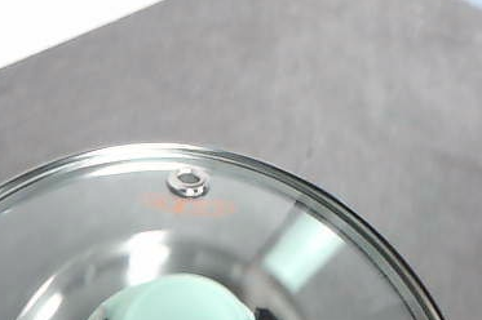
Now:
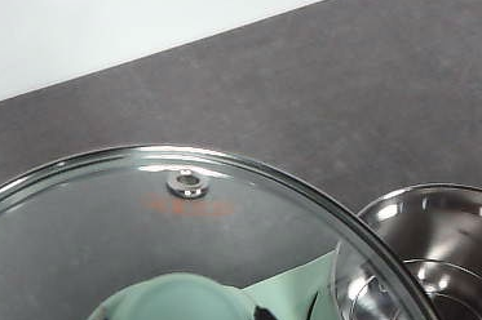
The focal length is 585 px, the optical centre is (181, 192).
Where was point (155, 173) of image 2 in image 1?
moved
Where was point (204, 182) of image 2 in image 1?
moved
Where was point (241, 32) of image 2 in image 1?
out of view
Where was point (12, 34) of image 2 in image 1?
out of view
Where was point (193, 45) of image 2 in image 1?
out of view
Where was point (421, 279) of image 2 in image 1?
out of view
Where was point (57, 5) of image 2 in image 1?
out of view
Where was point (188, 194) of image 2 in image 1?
moved
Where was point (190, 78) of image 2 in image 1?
out of view
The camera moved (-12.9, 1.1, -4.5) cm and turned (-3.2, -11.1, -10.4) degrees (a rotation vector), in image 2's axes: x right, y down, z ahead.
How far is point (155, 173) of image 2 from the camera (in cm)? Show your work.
Same point in image 1: it moved, so can't triangulate
Estimated depth ~ 18.7 cm
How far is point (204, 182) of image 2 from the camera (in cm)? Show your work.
Same point in image 1: it moved, so can't triangulate
Estimated depth ~ 18.9 cm
